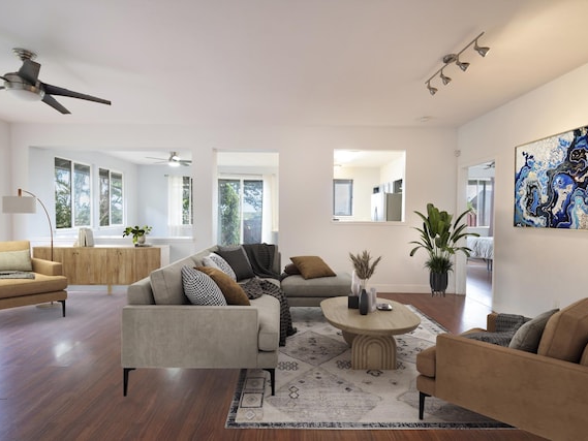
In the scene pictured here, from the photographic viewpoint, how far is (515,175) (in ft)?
13.2

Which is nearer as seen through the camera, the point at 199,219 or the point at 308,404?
the point at 308,404

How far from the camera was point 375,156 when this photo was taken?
7317 millimetres

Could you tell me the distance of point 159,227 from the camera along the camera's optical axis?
8.75 m

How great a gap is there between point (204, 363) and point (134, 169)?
7843 mm

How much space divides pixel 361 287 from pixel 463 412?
1147 millimetres

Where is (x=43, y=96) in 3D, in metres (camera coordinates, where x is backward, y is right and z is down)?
(-2.93, -2.32, -1.15)

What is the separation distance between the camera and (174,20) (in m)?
2.37

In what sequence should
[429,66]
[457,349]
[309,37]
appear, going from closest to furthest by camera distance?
[457,349]
[309,37]
[429,66]

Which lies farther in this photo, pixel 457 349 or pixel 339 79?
pixel 339 79

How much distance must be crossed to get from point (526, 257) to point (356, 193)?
5.26 metres

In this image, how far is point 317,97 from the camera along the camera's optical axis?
3967 mm

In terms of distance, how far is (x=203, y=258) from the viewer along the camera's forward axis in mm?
3313

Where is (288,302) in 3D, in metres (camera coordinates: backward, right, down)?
(-3.82, -0.06, 0.97)

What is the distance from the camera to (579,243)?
3178mm

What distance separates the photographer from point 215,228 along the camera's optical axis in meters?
5.37

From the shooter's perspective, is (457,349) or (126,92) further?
(126,92)

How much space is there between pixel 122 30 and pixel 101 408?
2.77 meters

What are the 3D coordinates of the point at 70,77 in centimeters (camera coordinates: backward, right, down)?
(-338, -239, -152)

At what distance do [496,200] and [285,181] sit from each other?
3046 millimetres

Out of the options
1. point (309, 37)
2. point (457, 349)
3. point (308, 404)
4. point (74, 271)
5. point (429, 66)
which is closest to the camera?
point (457, 349)

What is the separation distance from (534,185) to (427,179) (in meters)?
1.81

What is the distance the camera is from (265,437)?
184 cm
